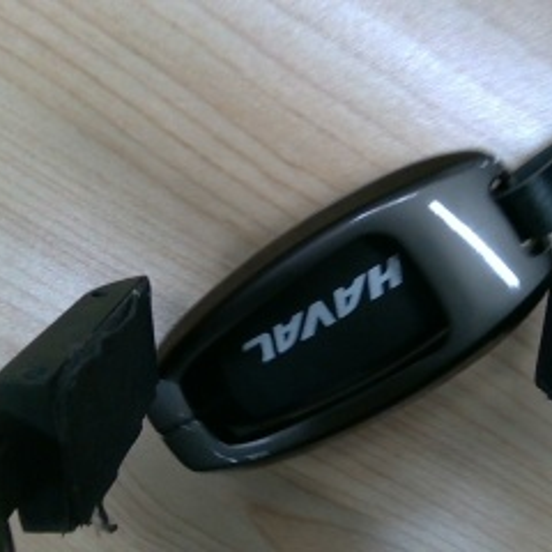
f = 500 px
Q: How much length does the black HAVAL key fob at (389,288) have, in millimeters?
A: about 83 mm
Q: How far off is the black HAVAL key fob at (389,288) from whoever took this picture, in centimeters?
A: about 10.0 cm
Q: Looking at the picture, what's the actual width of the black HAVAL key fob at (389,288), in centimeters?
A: about 4.0 cm
